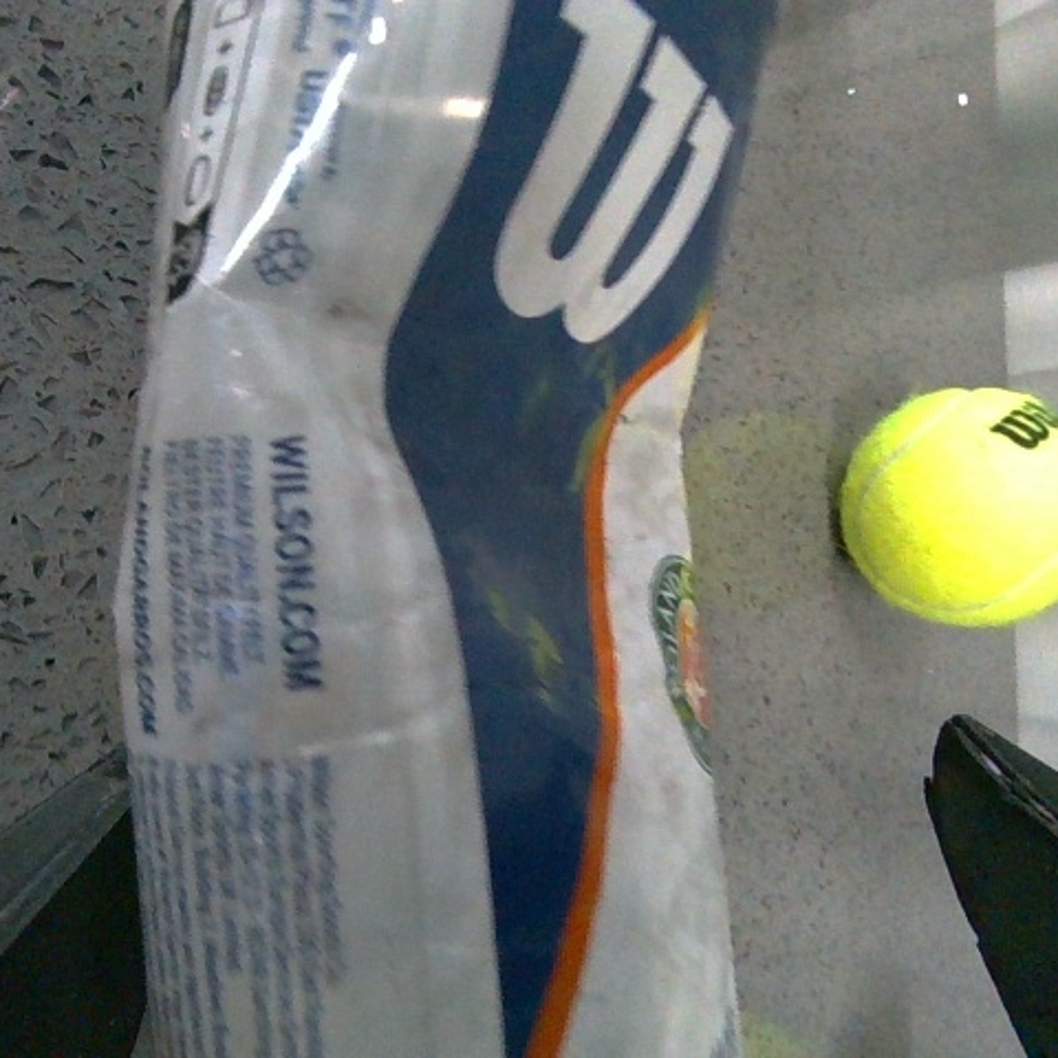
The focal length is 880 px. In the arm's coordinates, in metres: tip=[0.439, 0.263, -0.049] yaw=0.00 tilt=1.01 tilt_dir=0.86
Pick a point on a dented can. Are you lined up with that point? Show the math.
Dented can: pixel (439, 554)
Spot straight below the gripper: (550, 736)
Gap right in the image ~ -0.030 m
Gap up in the image ~ 0.016 m
Image right, in the arm's axes = (cos(yaw), sin(yaw)) = (cos(0.00), sin(0.00)) = (1.000, 0.000)
Image up, in the arm's axes = (-sin(yaw), cos(yaw)) = (0.000, 1.000)
Move = gap right * image right + gap up * image up = -0.030 * (1.000, 0.000) + 0.016 * (0.000, 1.000) = (-0.030, 0.016) m
Goal = tip + move = (0.439, 0.263) + (-0.030, 0.016) = (0.409, 0.279) m
Length of the move = sqrt((-0.030)**2 + 0.016**2) = 0.034 m
Lined up (within 0.02 m)? 0.034 >= 0.02, so no
